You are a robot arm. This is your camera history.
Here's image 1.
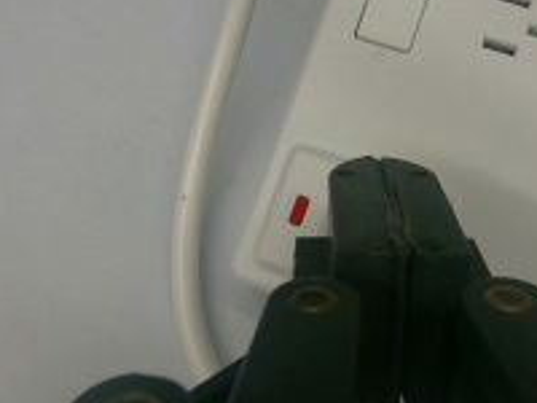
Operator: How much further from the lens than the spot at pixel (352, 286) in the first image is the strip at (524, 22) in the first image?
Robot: 5.0cm
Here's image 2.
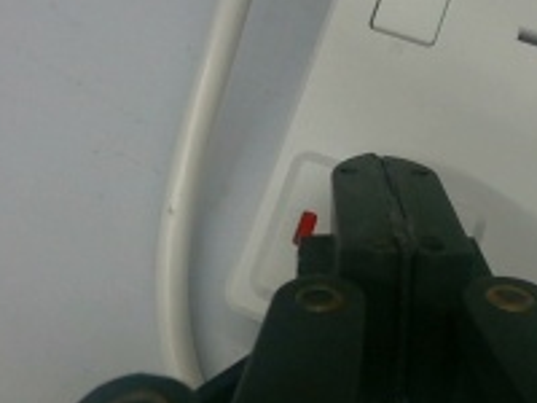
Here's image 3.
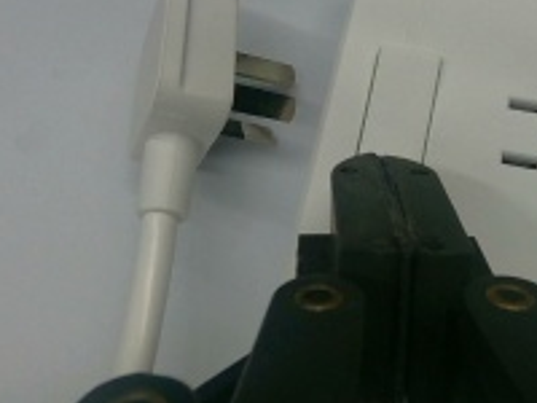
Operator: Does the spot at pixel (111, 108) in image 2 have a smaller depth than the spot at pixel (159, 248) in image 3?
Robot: Nope
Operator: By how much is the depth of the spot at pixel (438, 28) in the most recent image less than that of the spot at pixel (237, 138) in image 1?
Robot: 2.9cm
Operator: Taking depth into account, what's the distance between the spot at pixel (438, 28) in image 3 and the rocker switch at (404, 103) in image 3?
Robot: 2.1cm
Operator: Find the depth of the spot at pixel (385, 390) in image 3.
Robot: 8.0cm
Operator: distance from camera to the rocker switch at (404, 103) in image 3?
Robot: 12.4cm
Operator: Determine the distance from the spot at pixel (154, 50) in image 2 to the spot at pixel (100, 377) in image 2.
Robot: 7.8cm
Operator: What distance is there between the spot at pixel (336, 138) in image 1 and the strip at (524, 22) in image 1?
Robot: 5.2cm
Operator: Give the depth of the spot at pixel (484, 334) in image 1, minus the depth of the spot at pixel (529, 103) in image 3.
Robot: -5.6cm
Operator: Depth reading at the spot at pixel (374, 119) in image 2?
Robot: 10.9cm
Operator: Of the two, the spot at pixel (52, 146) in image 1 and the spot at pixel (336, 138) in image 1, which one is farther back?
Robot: The spot at pixel (52, 146) in image 1
